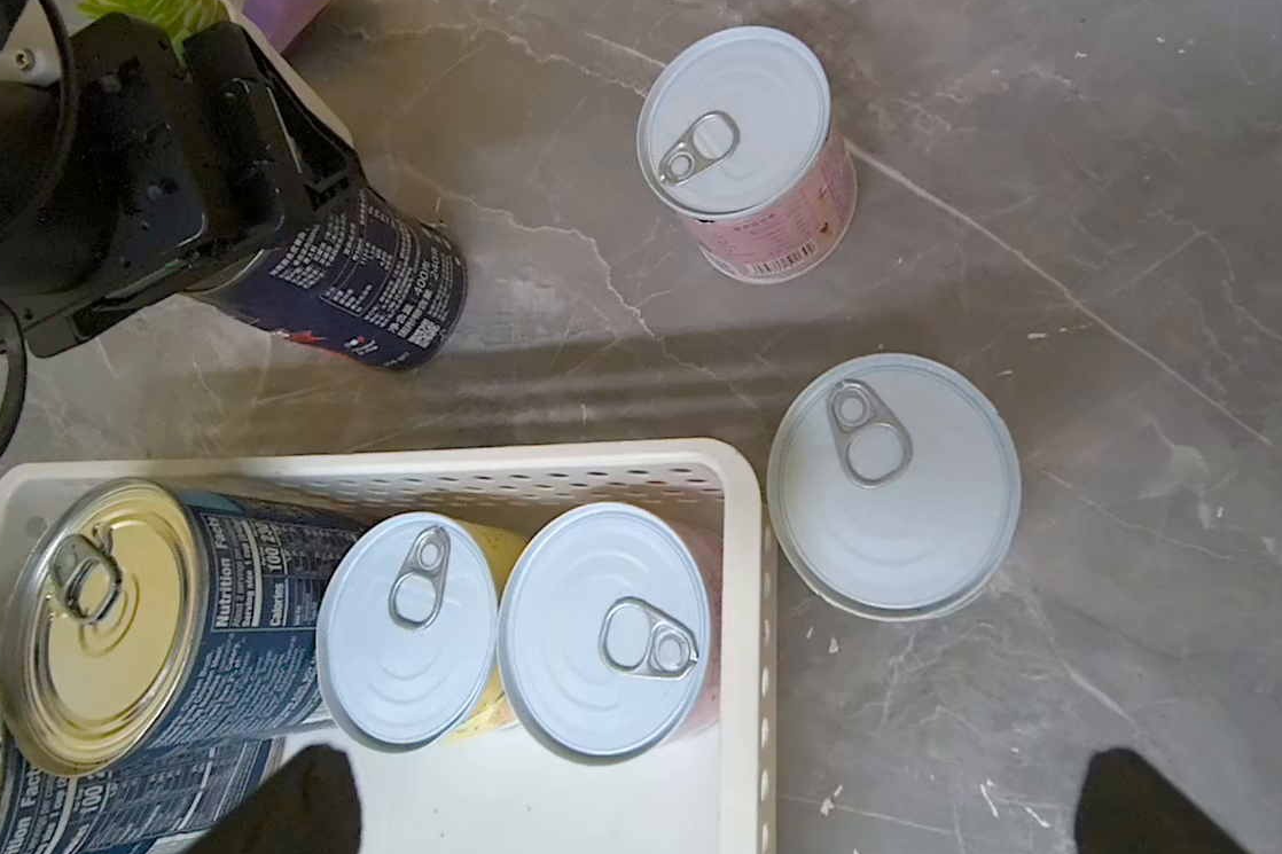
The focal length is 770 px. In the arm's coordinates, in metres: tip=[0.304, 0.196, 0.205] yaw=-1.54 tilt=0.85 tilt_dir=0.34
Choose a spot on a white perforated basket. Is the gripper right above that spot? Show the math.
White perforated basket: pixel (752, 728)
Going straight down, the gripper lands at: (887, 694)
Gap right in the picture: about -0.027 m
Gap up in the picture: about -0.004 m
Picture right, in the arm's axes = (cos(yaw), sin(yaw)) = (cos(-1.54), sin(-1.54)) = (0.031, -1.000)
Picture up, in the arm's axes = (-sin(yaw), cos(yaw)) = (1.000, 0.031)
Move = gap right * picture right + gap up * picture up = -0.027 * (0.031, -1.000) + (-0.004) * (1.000, 0.031) = (-0.005, 0.027) m
Target = tip + move = (0.304, 0.196) + (-0.005, 0.027) = (0.299, 0.223) m
Length of the move = sqrt((-0.005)^2 + 0.027^2) = 0.027 m
Lined up (within 0.02 m)? 0.027 >= 0.02, so no
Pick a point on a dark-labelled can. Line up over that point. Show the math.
Dark-labelled can: pixel (367, 281)
Going straight down, the gripper lands at: (887, 694)
Gap right in the picture: about -0.190 m
Gap up in the picture: about 0.144 m
Picture right, in the arm's axes = (cos(yaw), sin(yaw)) = (cos(-1.54), sin(-1.54)) = (0.031, -1.000)
Picture up, in the arm's axes = (-sin(yaw), cos(yaw)) = (1.000, 0.031)
Move = gap right * picture right + gap up * picture up = -0.190 * (0.031, -1.000) + 0.144 * (1.000, 0.031) = (0.138, 0.194) m
Target = tip + move = (0.304, 0.196) + (0.138, 0.194) = (0.442, 0.390) m
Length of the move = sqrt(0.138^2 + 0.194^2) = 0.238 m
Lined up before the move (within 0.02 m)? 0.238 >= 0.02, so no
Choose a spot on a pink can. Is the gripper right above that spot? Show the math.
Pink can: pixel (741, 151)
Going straight down, the gripper lands at: (887, 694)
Gap right in the picture: about -0.035 m
Gap up in the picture: about 0.176 m
Picture right, in the arm's axes = (cos(yaw), sin(yaw)) = (cos(-1.54), sin(-1.54)) = (0.031, -1.000)
Picture up, in the arm's axes = (-sin(yaw), cos(yaw)) = (1.000, 0.031)
Move = gap right * picture right + gap up * picture up = -0.035 * (0.031, -1.000) + 0.176 * (1.000, 0.031) = (0.175, 0.040) m
Target = tip + move = (0.304, 0.196) + (0.175, 0.040) = (0.479, 0.236) m
Length of the move = sqrt(0.175^2 + 0.040^2) = 0.180 m
Lined up (within 0.02 m)? 0.180 >= 0.02, so no
